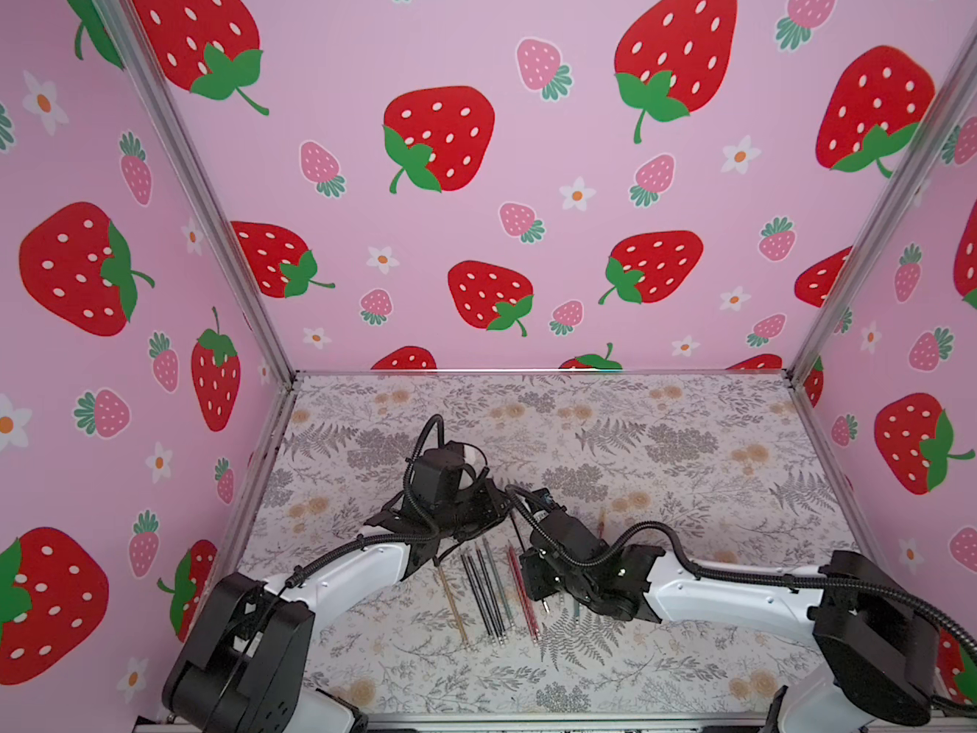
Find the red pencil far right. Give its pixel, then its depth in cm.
(517, 574), 92.9 cm
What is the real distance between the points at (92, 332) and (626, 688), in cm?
90.1
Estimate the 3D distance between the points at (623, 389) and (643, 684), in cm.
62.2
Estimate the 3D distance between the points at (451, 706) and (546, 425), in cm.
56.8
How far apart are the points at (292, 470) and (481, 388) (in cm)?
43.3
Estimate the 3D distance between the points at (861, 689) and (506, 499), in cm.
53.1
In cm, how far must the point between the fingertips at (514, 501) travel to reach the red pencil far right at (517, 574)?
14.1
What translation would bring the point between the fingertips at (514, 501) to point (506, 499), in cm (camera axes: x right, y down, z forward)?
-1.2, -0.3, -0.5
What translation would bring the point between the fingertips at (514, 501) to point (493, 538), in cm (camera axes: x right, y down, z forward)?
-3.8, 8.2, 9.7
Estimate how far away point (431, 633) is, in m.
0.872
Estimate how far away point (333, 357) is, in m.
1.238
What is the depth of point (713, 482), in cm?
105.5
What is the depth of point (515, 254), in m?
1.049
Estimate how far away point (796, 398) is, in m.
1.241
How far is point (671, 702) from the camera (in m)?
0.807
